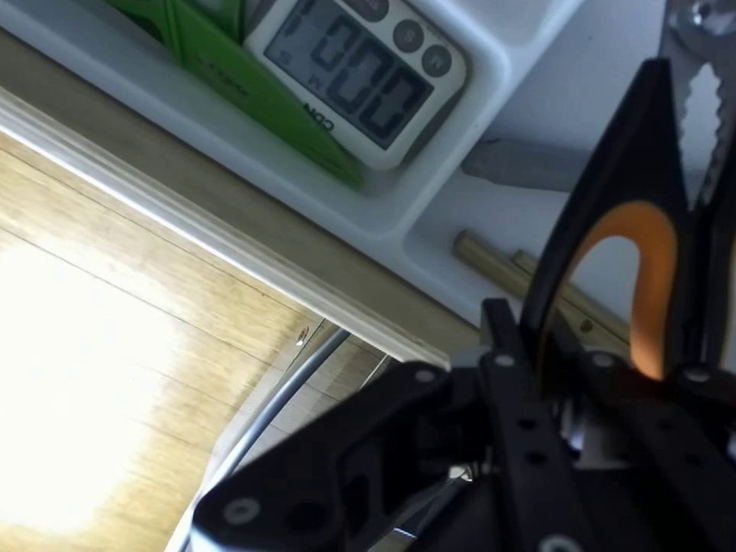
est. distance the surface at <181, 482> to the black-and-orange scissors at <648, 169>: 138.5 centimetres
greater camera distance (the black-and-orange scissors at <648, 169>, the surface at <205, 165>): The surface at <205, 165>
far object the surface at <670, 310> vs the surface at <181, 482>: The surface at <181, 482>
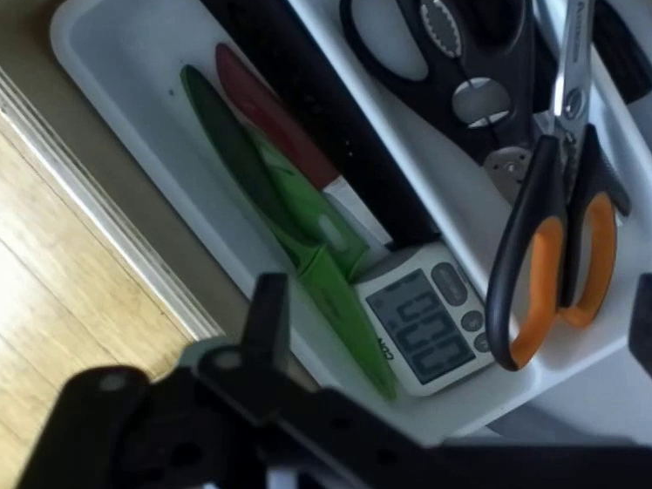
est. distance the green knife at <341, 314> to the timer at <424, 322>: 4.5 centimetres
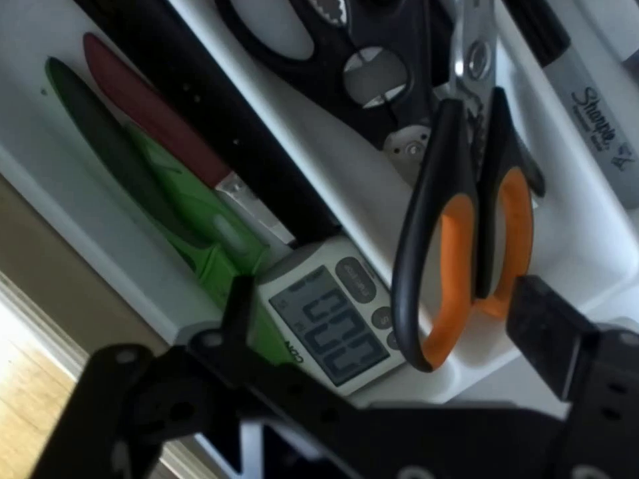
est. distance the surface at <285, 307> to the timer at <327, 325>: 2.4 centimetres
